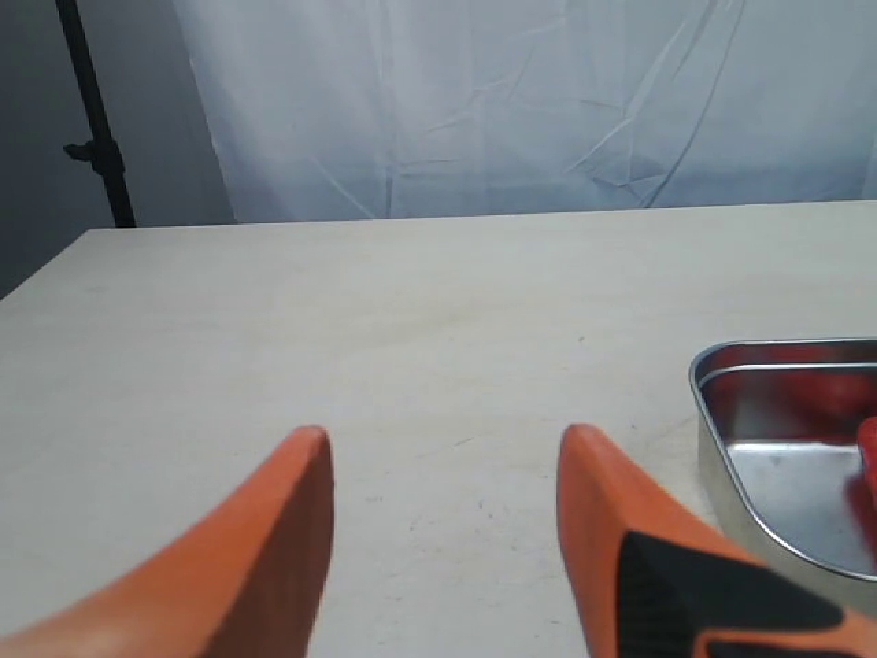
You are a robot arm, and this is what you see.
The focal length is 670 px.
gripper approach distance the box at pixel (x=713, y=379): 0.228 metres.
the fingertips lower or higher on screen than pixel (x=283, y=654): Higher.
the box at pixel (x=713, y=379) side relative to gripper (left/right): Right.
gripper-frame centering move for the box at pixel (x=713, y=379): Right: 0.148 metres / down: 0.098 metres.
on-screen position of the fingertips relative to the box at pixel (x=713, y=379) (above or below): Below.
